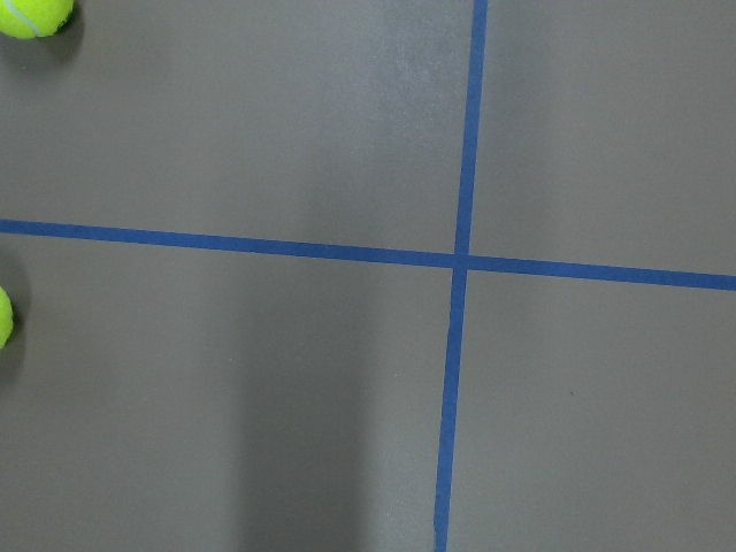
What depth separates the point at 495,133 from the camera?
37.9cm

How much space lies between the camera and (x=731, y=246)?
363 mm

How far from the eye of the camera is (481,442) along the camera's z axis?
36.5 centimetres

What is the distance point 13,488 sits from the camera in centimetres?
38.3

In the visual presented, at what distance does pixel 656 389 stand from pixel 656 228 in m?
0.110

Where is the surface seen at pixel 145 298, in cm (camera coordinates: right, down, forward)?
(-16.3, 1.8, 38.7)

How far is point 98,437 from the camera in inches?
15.04

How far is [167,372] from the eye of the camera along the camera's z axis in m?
0.382

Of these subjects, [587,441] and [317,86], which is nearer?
[587,441]

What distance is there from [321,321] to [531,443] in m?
0.167

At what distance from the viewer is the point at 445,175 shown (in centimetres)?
37.9

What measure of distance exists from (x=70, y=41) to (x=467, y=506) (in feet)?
1.475

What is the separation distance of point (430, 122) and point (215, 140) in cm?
15.8

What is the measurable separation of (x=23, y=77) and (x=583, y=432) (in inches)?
19.18

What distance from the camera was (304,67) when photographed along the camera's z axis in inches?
15.42

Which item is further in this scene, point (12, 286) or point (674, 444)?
point (12, 286)

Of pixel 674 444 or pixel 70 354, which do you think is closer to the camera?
pixel 674 444

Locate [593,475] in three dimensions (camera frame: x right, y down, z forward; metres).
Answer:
(0.153, 0.136, 0.358)

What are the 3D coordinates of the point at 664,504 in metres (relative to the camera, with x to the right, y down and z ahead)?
(0.198, 0.154, 0.354)

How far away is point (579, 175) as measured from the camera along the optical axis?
1.223ft

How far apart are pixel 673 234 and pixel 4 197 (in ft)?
1.600
